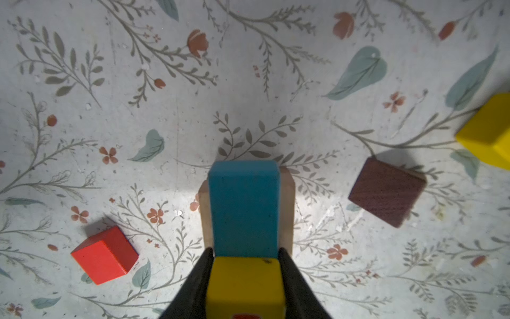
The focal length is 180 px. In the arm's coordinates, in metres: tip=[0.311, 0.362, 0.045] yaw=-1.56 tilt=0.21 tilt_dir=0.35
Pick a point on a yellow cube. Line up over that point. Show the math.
Yellow cube: at (245, 287)
Spot straight below the gripper: (247, 218)
Gap right in the picture ≈ 0.002 m
Gap up in the picture ≈ 0.010 m (as if seen from straight overhead; perspective puts the point's pixel below the landing spot)
Picture right, in the arm's axes = (cos(yaw), sin(yaw)) = (cos(-1.56), sin(-1.56)) = (0.011, -1.000)
Picture up, in the arm's axes = (-sin(yaw), cos(yaw)) = (1.000, 0.011)
Move = gap right · picture right + gap up · picture up = 0.002 · (0.011, -1.000) + 0.010 · (1.000, 0.011) = (0.010, -0.002) m
Goal = tip + move = (0.311, 0.362) + (0.010, -0.002) = (0.321, 0.360) m
Distance to move = √(0.010² + (-0.002)²) = 0.010 m
Lined up before moving (within 0.02 m)? 0.010 < 0.02, so yes
